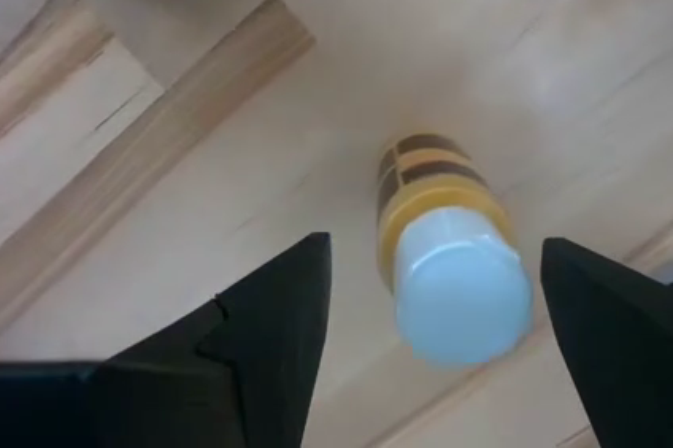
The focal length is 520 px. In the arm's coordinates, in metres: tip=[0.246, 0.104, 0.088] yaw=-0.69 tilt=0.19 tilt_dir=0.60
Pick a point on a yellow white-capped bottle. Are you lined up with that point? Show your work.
Yellow white-capped bottle: pixel (446, 250)
Spot straight below the gripper: (439, 256)
Offset right in the picture: about -0.001 m
Offset up in the picture: about 0.006 m
Picture right, in the arm's axes = (cos(yaw), sin(yaw)) = (cos(-0.69), sin(-0.69)) = (0.771, -0.637)
Picture up, in the arm's axes = (-sin(yaw), cos(yaw)) = (0.637, 0.771)
Move = offset right * picture right + offset up * picture up = -0.001 * (0.771, -0.637) + 0.006 * (0.637, 0.771) = (0.003, 0.005) m
Target = tip + move = (0.246, 0.104) + (0.003, 0.005) = (0.249, 0.109) m
Length of the move = sqrt(0.003^2 + 0.005^2) = 0.006 m
Lined up (within 0.02 m)? 0.006 < 0.02, so yes
